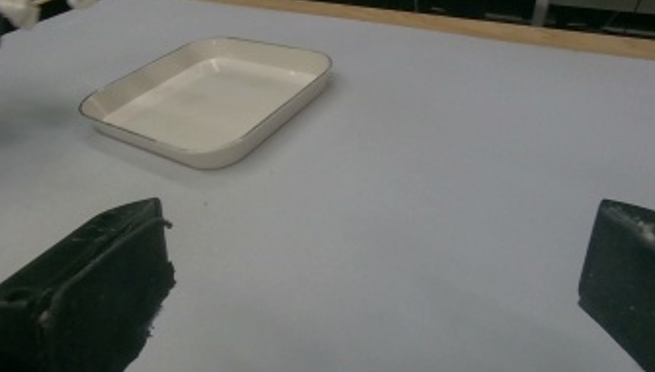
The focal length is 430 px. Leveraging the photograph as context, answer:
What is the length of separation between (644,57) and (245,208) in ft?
1.14

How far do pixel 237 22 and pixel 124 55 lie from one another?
0.12m

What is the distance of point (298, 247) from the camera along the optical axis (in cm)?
21.3

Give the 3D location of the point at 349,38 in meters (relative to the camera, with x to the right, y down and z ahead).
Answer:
(0.021, -0.142, 0.410)

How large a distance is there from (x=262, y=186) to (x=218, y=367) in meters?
0.11

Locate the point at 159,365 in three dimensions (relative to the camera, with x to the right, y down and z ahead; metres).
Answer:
(-0.069, 0.073, 0.172)

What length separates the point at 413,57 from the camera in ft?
1.20

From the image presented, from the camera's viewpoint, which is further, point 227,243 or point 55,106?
point 55,106

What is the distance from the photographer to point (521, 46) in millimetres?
367

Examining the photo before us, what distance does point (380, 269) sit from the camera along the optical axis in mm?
199

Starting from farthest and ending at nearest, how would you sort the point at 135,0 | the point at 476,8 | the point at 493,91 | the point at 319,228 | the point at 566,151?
the point at 476,8
the point at 135,0
the point at 493,91
the point at 566,151
the point at 319,228

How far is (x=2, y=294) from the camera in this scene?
0.06 m

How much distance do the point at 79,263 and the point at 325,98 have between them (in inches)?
10.80

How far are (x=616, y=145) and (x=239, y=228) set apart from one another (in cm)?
22.6

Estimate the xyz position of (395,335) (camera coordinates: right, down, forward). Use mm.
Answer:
(28, 61, 173)

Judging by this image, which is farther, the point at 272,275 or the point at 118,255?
the point at 272,275

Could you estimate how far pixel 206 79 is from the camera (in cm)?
36.7

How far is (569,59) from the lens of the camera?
1.109 ft

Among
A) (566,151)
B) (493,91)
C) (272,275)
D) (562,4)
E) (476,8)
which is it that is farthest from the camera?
(476,8)

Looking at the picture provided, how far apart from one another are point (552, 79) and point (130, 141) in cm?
30.9

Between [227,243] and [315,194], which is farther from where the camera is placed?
[315,194]

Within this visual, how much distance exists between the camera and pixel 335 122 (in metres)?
0.30

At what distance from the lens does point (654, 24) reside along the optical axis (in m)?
1.44
